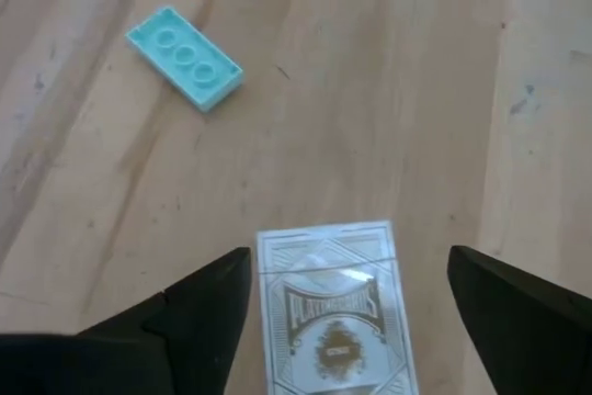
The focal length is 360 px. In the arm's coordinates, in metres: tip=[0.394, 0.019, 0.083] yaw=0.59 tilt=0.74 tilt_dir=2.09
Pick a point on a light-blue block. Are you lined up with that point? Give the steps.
Light-blue block: at (190, 60)
Where the gripper would land if it went straight down: (326, 291)
Offset right in the image ≈ -0.079 m
Offset up in the image ≈ 0.124 m
Image right, in the arm's axes = (cos(yaw), sin(yaw)) = (cos(0.59), sin(0.59)) = (0.831, 0.556)
Image up, in the arm's axes = (-sin(yaw), cos(yaw)) = (-0.556, 0.831)
Move = offset right × image right + offset up × image up = -0.079 × (0.831, 0.556) + 0.124 × (-0.556, 0.831) = (-0.135, 0.059) m
New position = tip + move = (0.394, 0.019) + (-0.135, 0.059) = (0.259, 0.078) m
Distance to move = √((-0.135)² + 0.059²) = 0.147 m
Lined up (within 0.02 m)? 0.147 ≥ 0.02, so no
